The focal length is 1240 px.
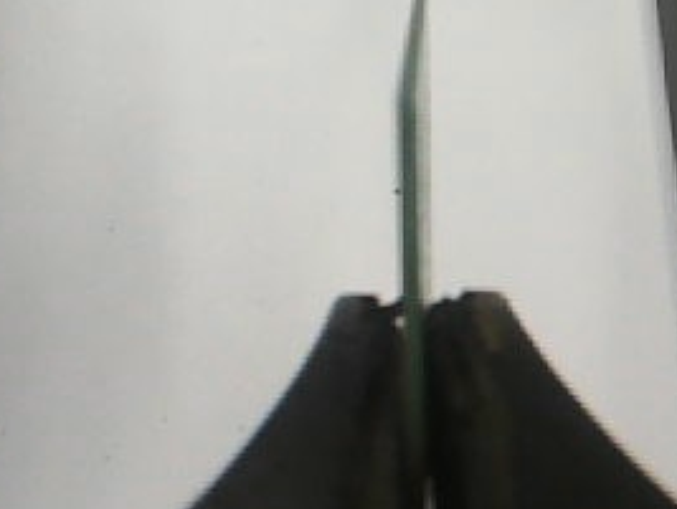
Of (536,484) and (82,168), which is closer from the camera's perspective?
(536,484)

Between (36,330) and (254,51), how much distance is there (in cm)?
9.6

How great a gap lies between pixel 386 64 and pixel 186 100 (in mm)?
58

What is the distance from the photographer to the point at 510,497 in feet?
0.278

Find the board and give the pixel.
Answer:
(414, 140)

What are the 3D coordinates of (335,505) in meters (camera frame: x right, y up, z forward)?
(0.000, -0.016, 0.084)

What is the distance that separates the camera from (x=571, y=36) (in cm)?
36.1

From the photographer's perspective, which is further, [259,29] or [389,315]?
[259,29]

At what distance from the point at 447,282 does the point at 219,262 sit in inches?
2.41

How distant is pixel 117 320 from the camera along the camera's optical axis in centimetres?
32.9

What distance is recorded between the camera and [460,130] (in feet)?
1.151

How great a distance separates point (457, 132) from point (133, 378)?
110 millimetres

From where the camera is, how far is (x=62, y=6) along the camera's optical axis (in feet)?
1.155

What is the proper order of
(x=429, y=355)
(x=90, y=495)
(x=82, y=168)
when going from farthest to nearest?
(x=82, y=168)
(x=90, y=495)
(x=429, y=355)

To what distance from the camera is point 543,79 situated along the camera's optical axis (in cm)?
35.7

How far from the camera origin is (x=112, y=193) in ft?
1.110

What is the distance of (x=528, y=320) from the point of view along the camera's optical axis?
33.7cm

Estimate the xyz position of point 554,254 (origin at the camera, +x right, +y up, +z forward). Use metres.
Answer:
(0.059, 0.000, 0.342)
